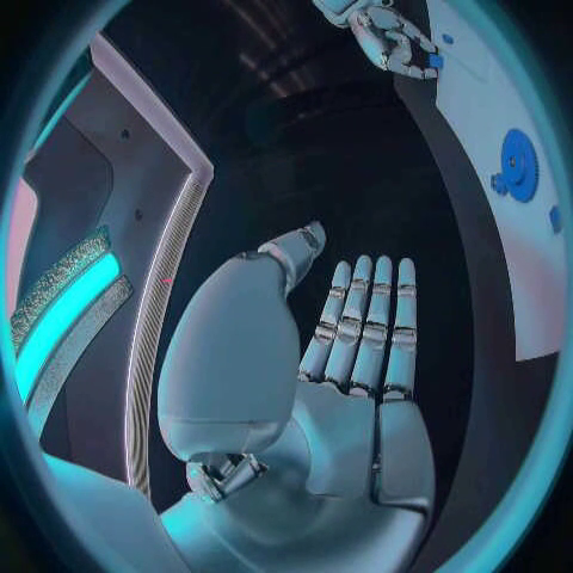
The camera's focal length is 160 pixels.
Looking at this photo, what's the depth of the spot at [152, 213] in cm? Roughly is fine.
103cm
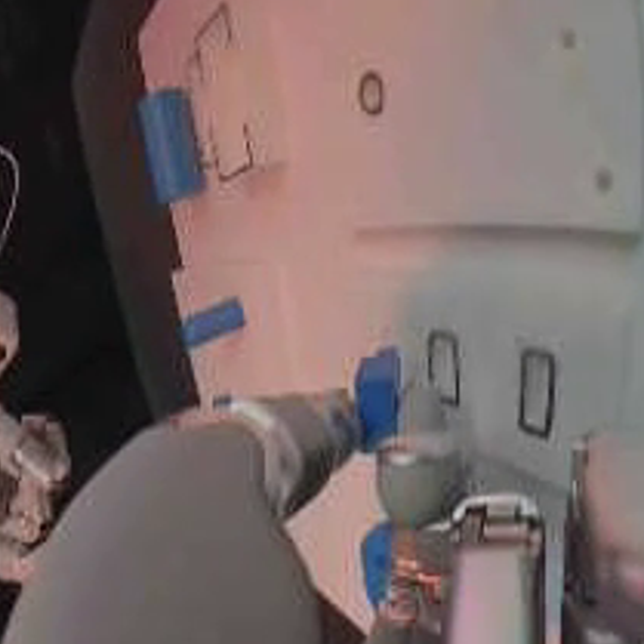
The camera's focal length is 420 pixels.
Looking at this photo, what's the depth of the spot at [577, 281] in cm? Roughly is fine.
11cm
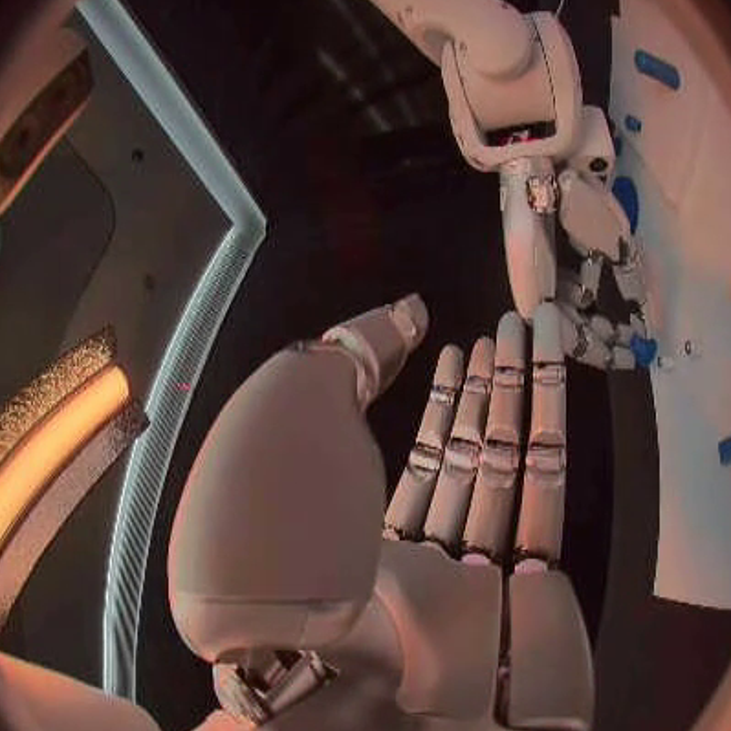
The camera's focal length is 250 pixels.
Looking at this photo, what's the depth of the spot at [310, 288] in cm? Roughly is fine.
112cm
